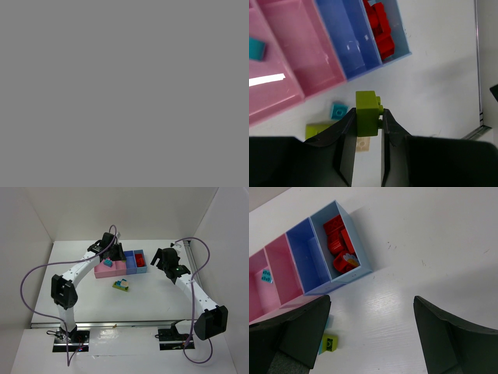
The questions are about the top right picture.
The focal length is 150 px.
The estimate for the length of the yellow-green lego located at (367, 113) is 4.3 centimeters.
The physical width of the yellow-green lego located at (367, 113) comes out to 2.3 centimeters.
Of the yellow-green lego located at (367, 113) and the cyan located at (339, 111), the shallower in depth is the yellow-green lego.
The beige lego located at (362, 144) lies at a distance from the yellow-green lego located at (367, 113) of about 17.9 centimeters.
